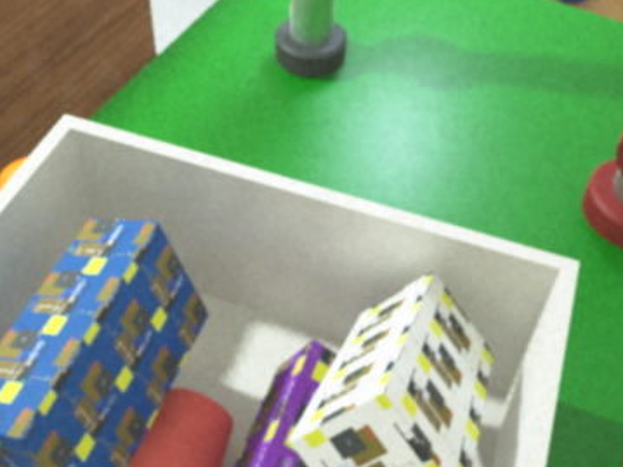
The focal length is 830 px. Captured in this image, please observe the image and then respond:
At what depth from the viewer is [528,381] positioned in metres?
0.571

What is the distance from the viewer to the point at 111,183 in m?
0.668

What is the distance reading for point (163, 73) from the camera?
943 mm

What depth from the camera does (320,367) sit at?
1.953 ft

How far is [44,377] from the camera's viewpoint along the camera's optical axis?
488 millimetres

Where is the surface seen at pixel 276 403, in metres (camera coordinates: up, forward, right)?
(-0.120, 0.591, -0.025)

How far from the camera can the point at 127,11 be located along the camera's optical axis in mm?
1392

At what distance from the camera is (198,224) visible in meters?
0.669

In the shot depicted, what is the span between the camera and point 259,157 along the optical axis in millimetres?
862

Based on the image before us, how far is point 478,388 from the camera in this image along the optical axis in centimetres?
54.9
